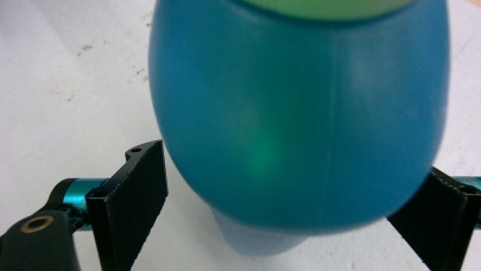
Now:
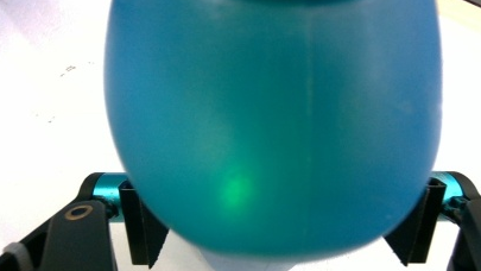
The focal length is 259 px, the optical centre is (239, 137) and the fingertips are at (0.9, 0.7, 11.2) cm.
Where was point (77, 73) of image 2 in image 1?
[93, 52]
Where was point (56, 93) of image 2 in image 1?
[73, 72]
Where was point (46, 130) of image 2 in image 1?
[60, 109]
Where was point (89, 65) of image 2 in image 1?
[105, 45]
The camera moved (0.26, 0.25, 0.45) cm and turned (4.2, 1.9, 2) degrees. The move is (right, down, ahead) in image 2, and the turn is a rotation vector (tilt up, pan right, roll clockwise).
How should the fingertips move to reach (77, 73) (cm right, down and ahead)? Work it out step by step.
Same point in image 1: (93, 52)
Lens distortion: small
With the camera's turn undone = (93, 52) rotated by (-4.2, -1.9, -2) degrees = (82, 76)
Shift in x = 82 - 77 = 5 px, too small to triangulate
Depth ≈ 24.7 cm
Right of the camera ≈ -15.6 cm
Down from the camera ≈ -6.2 cm
From the fingertips = (right, down, depth) - fingertips = (-15.6, -6.2, 24.7) - (0.9, 0.7, 11.2) = (-16.5, -6.9, 13.5) cm
Would the fingertips close on that exact spot? no
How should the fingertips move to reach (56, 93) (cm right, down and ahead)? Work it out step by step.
Same point in image 1: (73, 72)
Lens distortion: small
With the camera's turn undone = (73, 72) rotated by (-4.2, -1.9, -2) degrees = (61, 97)
Shift in x = 61 - 56 = 5 px, too small to triangulate
Depth ≈ 23.5 cm
Right of the camera ≈ -16.8 cm
Down from the camera ≈ -4.1 cm
From the fingertips = (right, down, depth) - fingertips = (-16.8, -4.1, 23.5) - (0.9, 0.7, 11.2) = (-17.7, -4.8, 12.3) cm
Would the fingertips close on that exact spot? no
